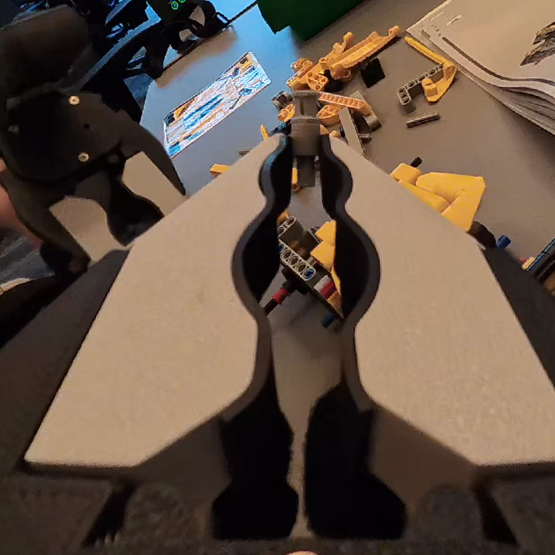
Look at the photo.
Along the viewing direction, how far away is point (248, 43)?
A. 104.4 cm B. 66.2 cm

B.

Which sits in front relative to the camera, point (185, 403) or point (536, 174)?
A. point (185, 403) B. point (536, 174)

A.

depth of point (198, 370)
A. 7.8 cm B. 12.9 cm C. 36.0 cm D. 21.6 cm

A.

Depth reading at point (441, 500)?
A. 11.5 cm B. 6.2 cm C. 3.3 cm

B.

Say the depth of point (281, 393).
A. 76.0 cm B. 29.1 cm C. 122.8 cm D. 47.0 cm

B.

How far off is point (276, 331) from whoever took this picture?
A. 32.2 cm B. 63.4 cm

A.

